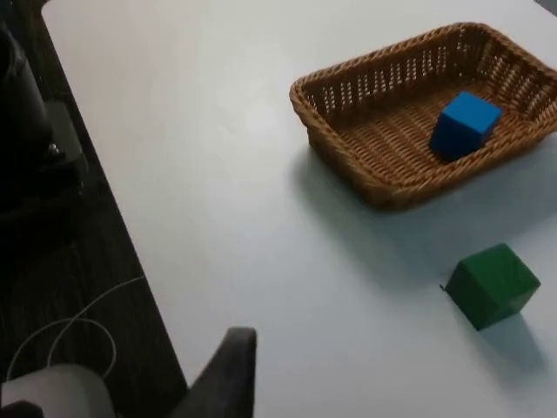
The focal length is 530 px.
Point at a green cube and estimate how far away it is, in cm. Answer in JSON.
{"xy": [493, 284], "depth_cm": 44.9}
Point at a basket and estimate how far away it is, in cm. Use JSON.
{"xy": [348, 166], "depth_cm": 51.4}
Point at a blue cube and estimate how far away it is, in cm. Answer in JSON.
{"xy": [466, 126], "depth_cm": 55.4}
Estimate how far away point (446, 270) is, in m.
0.52
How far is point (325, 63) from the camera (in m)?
0.72
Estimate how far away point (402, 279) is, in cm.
50.9
